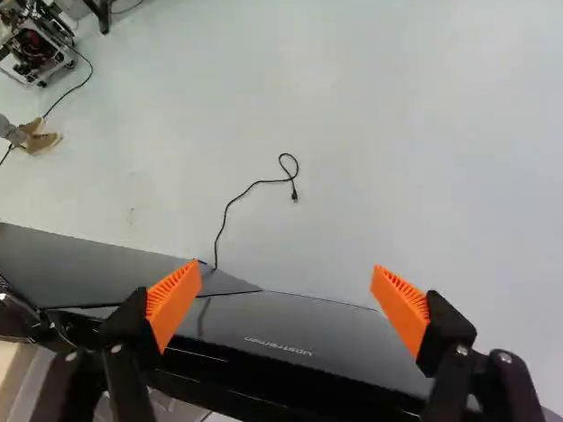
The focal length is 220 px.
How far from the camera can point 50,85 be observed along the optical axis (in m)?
1.986

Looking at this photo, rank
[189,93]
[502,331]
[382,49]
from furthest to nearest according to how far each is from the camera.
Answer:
[189,93]
[382,49]
[502,331]

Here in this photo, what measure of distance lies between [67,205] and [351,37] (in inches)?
83.49

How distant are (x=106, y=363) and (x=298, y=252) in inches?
36.28

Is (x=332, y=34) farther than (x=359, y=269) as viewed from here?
Yes

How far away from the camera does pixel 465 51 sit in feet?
3.712

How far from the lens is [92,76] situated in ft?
6.118

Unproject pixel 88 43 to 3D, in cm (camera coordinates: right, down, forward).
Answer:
(-180.7, -157.2, 207.8)

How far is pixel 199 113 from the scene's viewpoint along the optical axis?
142.8cm

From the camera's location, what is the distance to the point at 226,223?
1.129 m

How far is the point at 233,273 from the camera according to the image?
103.6cm

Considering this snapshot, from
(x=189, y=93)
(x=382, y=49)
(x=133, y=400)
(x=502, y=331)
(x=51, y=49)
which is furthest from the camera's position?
(x=51, y=49)

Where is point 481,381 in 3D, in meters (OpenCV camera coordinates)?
(0.095, 0.082, 0.092)

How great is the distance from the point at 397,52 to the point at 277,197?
1078mm

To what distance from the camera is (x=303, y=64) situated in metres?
1.363

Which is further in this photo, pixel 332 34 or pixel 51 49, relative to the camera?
pixel 51 49

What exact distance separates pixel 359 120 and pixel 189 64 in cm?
130.8

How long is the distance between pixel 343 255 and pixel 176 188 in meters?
0.999

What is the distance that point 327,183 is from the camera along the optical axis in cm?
106.9

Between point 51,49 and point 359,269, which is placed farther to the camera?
point 51,49

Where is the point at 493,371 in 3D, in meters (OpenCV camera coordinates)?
(0.097, 0.073, 0.088)

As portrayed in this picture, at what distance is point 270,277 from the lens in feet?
3.245

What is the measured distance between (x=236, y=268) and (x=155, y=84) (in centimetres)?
150.6
